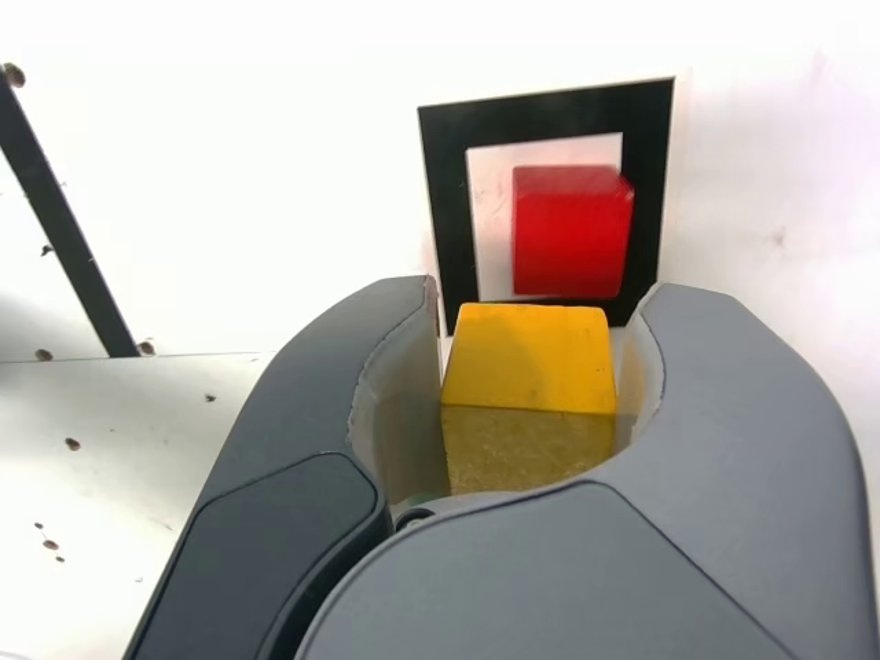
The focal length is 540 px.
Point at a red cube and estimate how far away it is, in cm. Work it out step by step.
Pixel: (572, 209)
Opposite edges: (513, 232), (629, 232)
Size in the image = 629 - 513 = 116 px
Physical size ≈ 4.0 cm
Distance = focal length * physical size / size in the image = 540 * 4.0 / 116 = 18.6 cm
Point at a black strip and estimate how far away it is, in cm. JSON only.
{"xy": [25, 157], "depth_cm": 24.1}
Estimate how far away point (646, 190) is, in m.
0.220
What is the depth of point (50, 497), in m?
0.363
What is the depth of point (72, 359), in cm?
29.9
